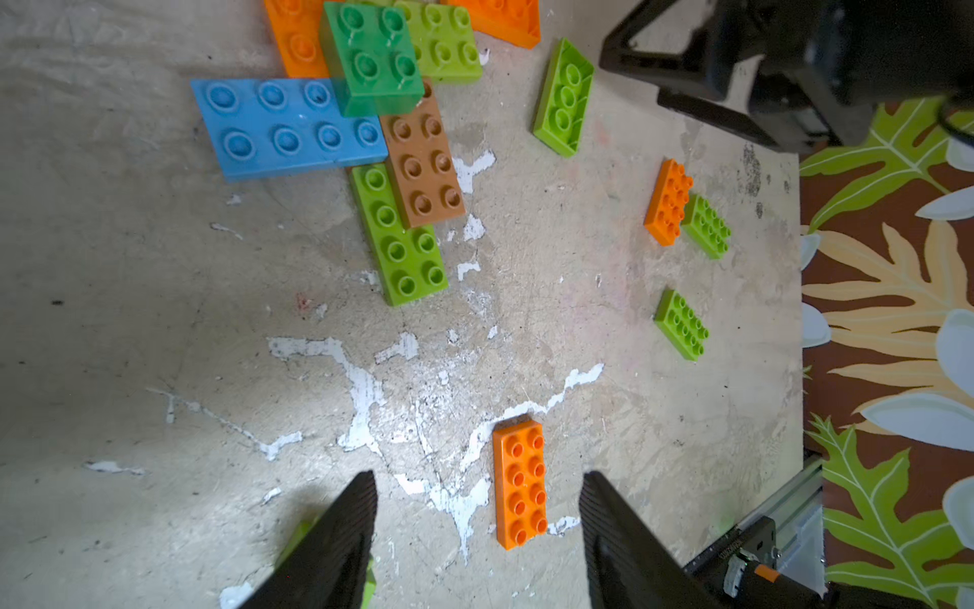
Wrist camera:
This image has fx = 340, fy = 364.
From the wrist cam's point of view, where is the lime green lego brick located at column 559, row 119 relative to the gripper's aim, horizontally and vertically in mm?
=> right 52 mm, up 85 mm
how much left or right till im lined up with the orange brick located at column 519, row 442
Use mm.
=> right 21 mm
Range to the lime green lego brick located at column 559, row 119 in mm?
=> 228 mm
Forward distance along the tool axis, fingertips to the orange brick located at column 519, row 442 in mm?
=> 82 mm
